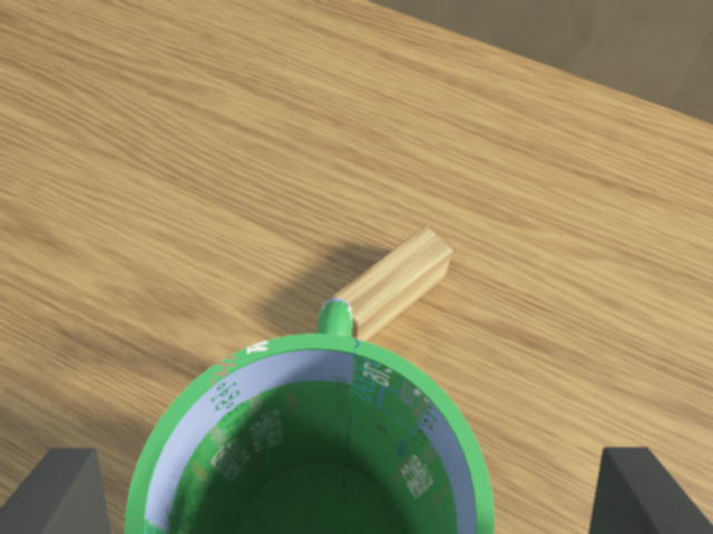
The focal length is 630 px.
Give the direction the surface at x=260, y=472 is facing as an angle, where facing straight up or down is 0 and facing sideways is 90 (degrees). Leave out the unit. 84
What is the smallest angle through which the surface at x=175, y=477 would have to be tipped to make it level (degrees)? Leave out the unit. 90
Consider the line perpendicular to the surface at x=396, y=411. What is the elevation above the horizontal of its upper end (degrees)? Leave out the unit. 1
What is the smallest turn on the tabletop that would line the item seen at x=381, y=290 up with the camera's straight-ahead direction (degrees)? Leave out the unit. 45
